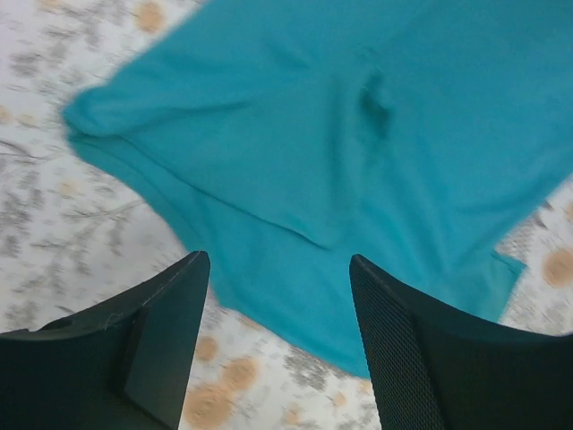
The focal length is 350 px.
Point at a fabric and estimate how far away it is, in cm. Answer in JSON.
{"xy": [389, 132], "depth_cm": 29.1}
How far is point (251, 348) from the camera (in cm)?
30.5
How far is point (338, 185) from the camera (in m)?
0.283
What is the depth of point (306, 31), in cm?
27.0
